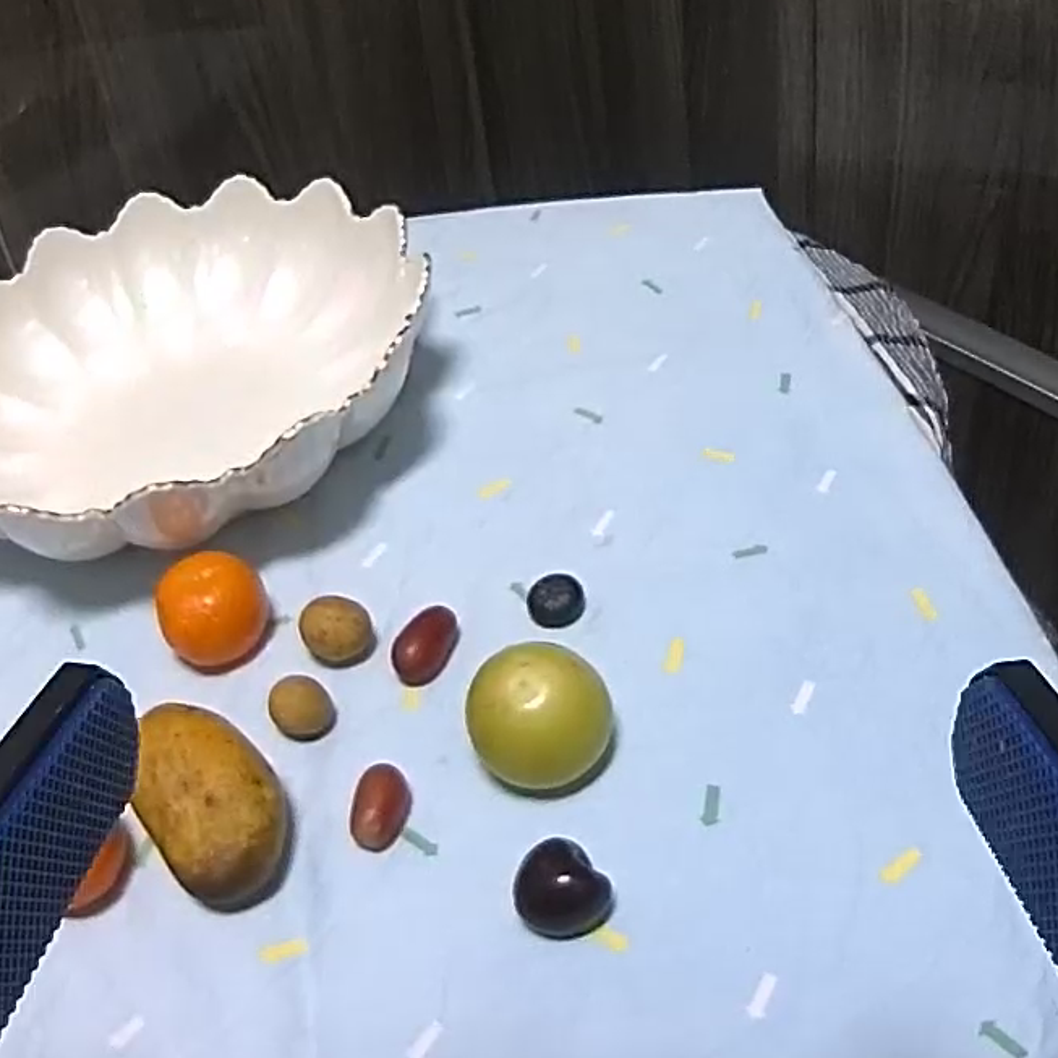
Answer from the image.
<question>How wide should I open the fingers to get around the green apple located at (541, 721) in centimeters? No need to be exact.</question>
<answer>5</answer>
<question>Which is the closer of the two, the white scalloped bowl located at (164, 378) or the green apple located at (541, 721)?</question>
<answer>green apple</answer>
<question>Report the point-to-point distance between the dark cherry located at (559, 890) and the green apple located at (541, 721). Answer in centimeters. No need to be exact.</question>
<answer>5</answer>
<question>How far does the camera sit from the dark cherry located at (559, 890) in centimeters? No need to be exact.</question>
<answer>26</answer>
